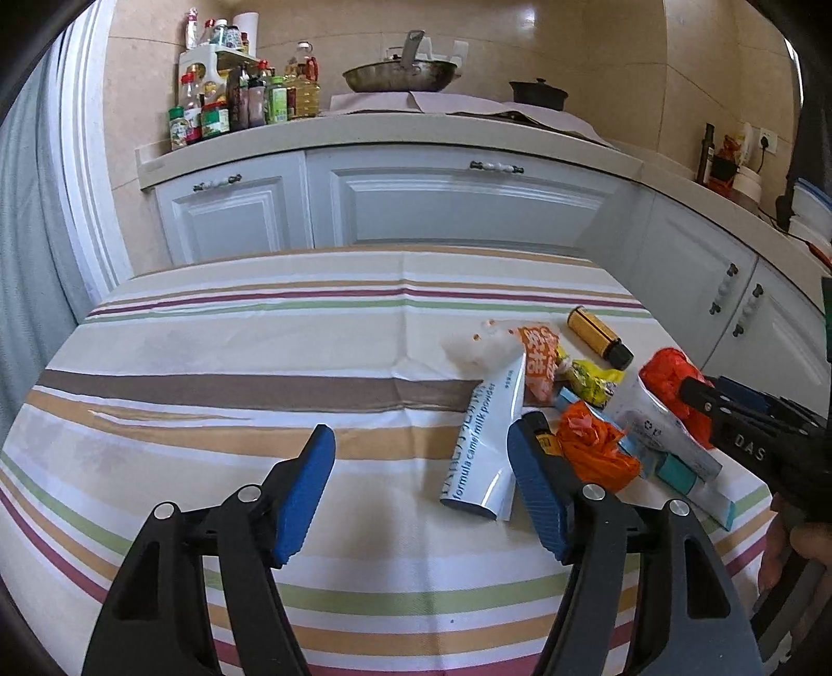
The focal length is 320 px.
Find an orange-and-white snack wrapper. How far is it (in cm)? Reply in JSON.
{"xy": [541, 359], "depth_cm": 19.9}
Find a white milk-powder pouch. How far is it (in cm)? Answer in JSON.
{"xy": [484, 447], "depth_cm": 15.7}
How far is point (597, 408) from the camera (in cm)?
20.4
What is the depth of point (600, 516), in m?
0.063
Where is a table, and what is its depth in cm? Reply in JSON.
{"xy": [208, 364], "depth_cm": 21.9}
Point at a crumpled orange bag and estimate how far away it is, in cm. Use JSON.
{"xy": [593, 447], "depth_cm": 14.4}
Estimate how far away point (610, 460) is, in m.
0.137
